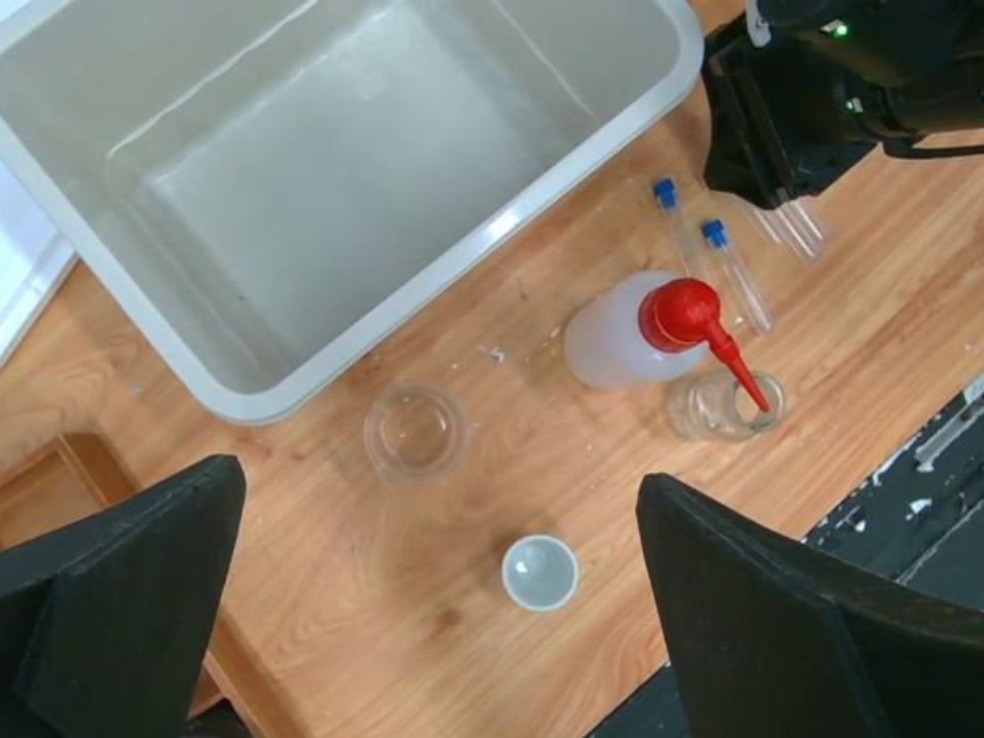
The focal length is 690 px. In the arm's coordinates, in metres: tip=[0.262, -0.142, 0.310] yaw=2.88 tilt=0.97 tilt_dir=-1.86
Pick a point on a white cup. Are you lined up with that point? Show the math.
White cup: pixel (539, 559)
Going straight down, the gripper lands at: (422, 465)
Gap right in the image ≈ 0.073 m
Gap up in the image ≈ -0.056 m
Image right, in the arm's axes = (cos(yaw), sin(yaw)) = (cos(2.88), sin(2.88)) = (-0.966, 0.259)
Image up, in the arm's axes = (-sin(yaw), cos(yaw)) = (-0.259, -0.966)
Move = gap right × image right + gap up × image up = 0.073 × (-0.966, 0.259) + (-0.056) × (-0.259, -0.966) = (-0.056, 0.073) m
Target = tip + move = (0.262, -0.142) + (-0.056, 0.073) = (0.206, -0.069) m
Distance to move = √((-0.056)² + 0.073²) = 0.092 m
Lined up (within 0.02 m)? 0.092 ≥ 0.02, so no
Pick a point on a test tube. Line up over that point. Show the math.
Test tube: pixel (718, 238)
Going straight down, the gripper lands at: (422, 465)
Gap right in the image ≈ 0.193 m
Gap up in the image ≈ 0.154 m
Image right, in the arm's axes = (cos(yaw), sin(yaw)) = (cos(2.88), sin(2.88)) = (-0.966, 0.259)
Image up, in the arm's axes = (-sin(yaw), cos(yaw)) = (-0.259, -0.966)
Move = gap right × image right + gap up × image up = 0.193 × (-0.966, 0.259) + 0.154 × (-0.259, -0.966) = (-0.226, -0.099) m
Target = tip + move = (0.262, -0.142) + (-0.226, -0.099) = (0.036, -0.241) m
Distance to move = √((-0.226)² + (-0.099)²) = 0.247 m
Lined up to begin with (within 0.02 m)? 0.247 ≥ 0.02, so no
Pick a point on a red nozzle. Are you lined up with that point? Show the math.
Red nozzle: pixel (679, 310)
Going straight down, the gripper lands at: (422, 465)
Gap right in the image ≈ 0.114 m
Gap up in the image ≈ 0.073 m
Image right, in the arm's axes = (cos(yaw), sin(yaw)) = (cos(2.88), sin(2.88)) = (-0.966, 0.259)
Image up, in the arm's axes = (-sin(yaw), cos(yaw)) = (-0.259, -0.966)
Move = gap right × image right + gap up × image up = 0.114 × (-0.966, 0.259) + 0.073 × (-0.259, -0.966) = (-0.129, -0.041) m
Target = tip + move = (0.262, -0.142) + (-0.129, -0.041) = (0.133, -0.183) m
Distance to move = √((-0.129)² + (-0.041)²) = 0.135 m
Lined up (within 0.02 m)? 0.135 ≥ 0.02, so no
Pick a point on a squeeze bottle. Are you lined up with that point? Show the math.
Squeeze bottle: pixel (641, 334)
Going straight down, the gripper lands at: (422, 465)
Gap right in the image ≈ 0.106 m
Gap up in the image ≈ 0.068 m
Image right, in the arm's axes = (cos(yaw), sin(yaw)) = (cos(2.88), sin(2.88)) = (-0.966, 0.259)
Image up, in the arm's axes = (-sin(yaw), cos(yaw)) = (-0.259, -0.966)
Move = gap right × image right + gap up × image up = 0.106 × (-0.966, 0.259) + 0.068 × (-0.259, -0.966) = (-0.120, -0.038) m
Target = tip + move = (0.262, -0.142) + (-0.120, -0.038) = (0.142, -0.180) m
Distance to move = √((-0.120)² + (-0.038)²) = 0.126 m
Lined up (within 0.02 m)? 0.126 ≥ 0.02, so no
